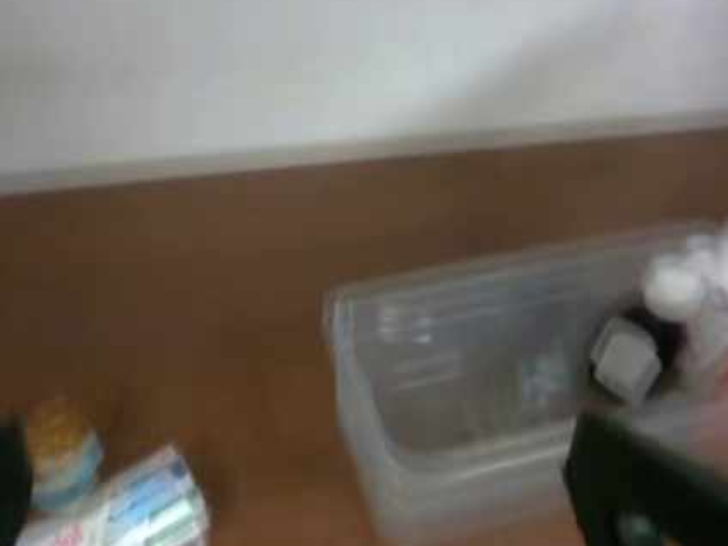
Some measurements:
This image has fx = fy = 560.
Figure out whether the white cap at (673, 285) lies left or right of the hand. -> Right.
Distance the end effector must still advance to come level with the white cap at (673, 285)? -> Around 24.1 cm.
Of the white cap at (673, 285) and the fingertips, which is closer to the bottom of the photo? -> The fingertips.
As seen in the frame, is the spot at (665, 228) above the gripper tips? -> Yes.
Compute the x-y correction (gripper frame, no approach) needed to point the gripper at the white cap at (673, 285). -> 24.1 cm to the right / 11.1 cm down.
